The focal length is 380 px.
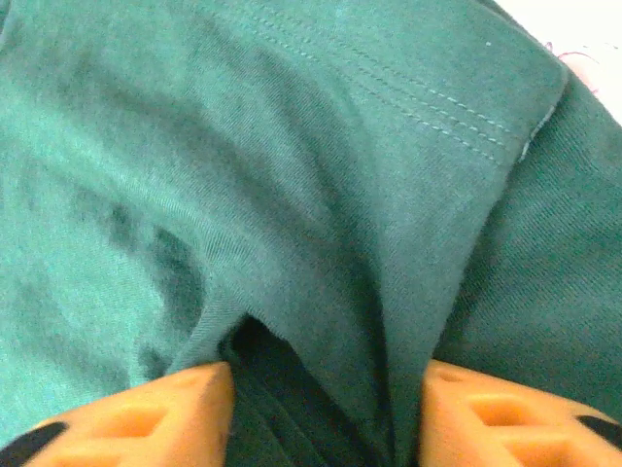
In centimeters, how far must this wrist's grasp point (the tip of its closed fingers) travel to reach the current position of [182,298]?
4.2

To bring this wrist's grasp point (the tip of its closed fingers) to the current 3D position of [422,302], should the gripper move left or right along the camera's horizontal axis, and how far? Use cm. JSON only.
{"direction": "right", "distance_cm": 2.3}

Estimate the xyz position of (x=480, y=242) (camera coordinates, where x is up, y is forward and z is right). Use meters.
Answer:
(-0.002, 0.085, 0.038)

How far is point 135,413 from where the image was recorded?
0.234 ft

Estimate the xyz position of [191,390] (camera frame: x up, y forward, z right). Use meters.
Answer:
(-0.031, 0.075, -0.024)

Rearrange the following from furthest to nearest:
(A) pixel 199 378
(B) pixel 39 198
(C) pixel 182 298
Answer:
1. (B) pixel 39 198
2. (C) pixel 182 298
3. (A) pixel 199 378

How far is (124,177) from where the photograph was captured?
0.105m

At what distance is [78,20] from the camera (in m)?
0.135

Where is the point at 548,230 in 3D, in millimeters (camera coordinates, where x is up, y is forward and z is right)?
(1, 83, 52)

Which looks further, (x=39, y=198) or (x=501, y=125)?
(x=39, y=198)

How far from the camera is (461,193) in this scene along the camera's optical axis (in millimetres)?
84

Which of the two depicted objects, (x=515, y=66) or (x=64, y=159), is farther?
(x=64, y=159)

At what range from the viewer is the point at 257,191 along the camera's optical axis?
0.310 feet

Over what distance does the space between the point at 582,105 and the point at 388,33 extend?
0.160 ft

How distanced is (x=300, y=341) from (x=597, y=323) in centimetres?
6.2

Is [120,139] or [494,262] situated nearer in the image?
[494,262]

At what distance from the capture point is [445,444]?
2.69 inches

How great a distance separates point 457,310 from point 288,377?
42 millimetres

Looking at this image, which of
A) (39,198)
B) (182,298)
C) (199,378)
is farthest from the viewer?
(39,198)

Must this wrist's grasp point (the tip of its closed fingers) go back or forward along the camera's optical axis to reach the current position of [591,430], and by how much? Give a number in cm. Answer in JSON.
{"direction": "back", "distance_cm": 3.4}

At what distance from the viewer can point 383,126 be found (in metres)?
0.092

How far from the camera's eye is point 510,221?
0.085m

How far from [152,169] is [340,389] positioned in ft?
0.240

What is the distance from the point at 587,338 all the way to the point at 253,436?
0.075 meters

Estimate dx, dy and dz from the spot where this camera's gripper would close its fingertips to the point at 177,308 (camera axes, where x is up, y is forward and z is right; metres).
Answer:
(0.015, 0.009, -0.038)

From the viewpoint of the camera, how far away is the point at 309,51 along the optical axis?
0.343ft
